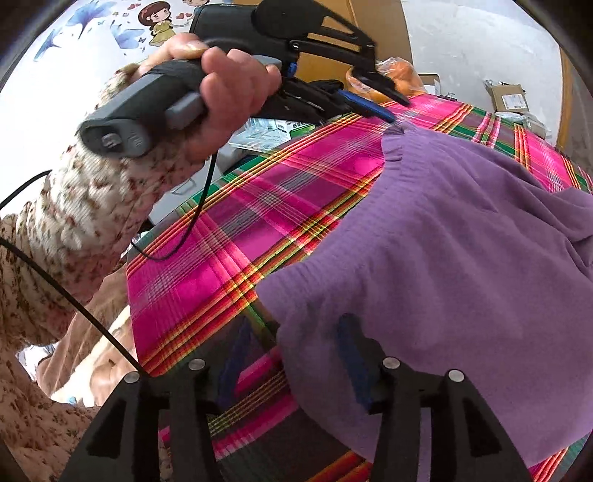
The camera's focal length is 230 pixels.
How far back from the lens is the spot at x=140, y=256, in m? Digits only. 0.231
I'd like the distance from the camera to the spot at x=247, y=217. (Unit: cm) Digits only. 21.5
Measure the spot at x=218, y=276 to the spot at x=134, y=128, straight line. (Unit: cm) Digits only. 12.8
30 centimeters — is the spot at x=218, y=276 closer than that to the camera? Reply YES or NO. YES.
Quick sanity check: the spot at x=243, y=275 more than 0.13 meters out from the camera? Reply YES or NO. YES.
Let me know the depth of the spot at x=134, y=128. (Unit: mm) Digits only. 79
